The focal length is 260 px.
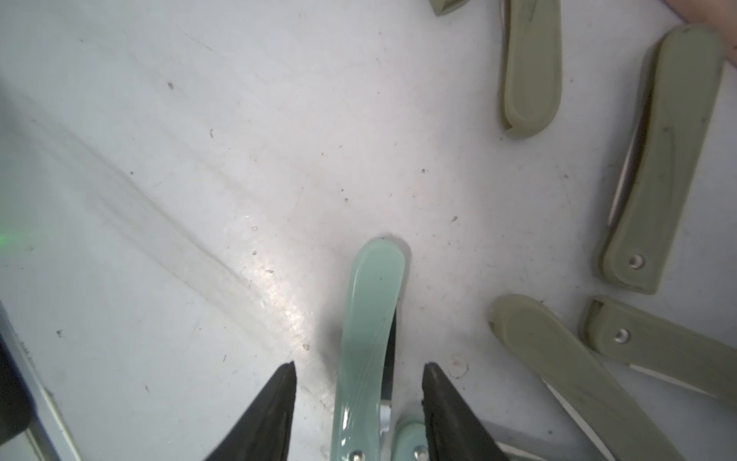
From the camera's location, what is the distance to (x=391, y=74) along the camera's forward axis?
0.115m

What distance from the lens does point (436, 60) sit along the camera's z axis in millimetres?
114

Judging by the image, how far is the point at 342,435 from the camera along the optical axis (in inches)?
4.27

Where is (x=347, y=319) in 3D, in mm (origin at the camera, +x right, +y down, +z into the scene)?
(-5, 35, 109)

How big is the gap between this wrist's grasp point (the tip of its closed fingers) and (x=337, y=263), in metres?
0.044

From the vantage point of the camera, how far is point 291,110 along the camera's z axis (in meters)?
0.117

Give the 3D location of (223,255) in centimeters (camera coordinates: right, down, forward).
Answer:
(-6.2, 1.1, 11.8)

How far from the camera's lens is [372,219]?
11.5cm

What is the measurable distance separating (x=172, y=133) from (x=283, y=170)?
0.179 ft

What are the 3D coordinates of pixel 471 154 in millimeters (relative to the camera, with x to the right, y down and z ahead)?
(49, -31, 113)

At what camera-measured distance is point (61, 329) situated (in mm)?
122

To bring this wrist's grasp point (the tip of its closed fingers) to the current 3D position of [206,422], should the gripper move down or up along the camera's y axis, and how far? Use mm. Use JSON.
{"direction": "down", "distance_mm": 32}

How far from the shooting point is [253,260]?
0.386 feet

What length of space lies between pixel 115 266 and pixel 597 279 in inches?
8.53

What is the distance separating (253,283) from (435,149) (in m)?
0.099

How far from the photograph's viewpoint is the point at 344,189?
116mm

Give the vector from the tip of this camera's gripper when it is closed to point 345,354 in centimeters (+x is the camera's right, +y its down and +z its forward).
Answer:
(-0.6, -0.2, 1.3)

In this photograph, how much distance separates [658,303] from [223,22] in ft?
0.733

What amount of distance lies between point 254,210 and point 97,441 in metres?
0.127

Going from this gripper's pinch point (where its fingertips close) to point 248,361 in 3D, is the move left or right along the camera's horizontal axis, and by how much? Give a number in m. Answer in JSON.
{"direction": "left", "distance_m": 0.051}

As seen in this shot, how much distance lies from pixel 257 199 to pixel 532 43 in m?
0.130

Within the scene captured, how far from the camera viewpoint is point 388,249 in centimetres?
10.9
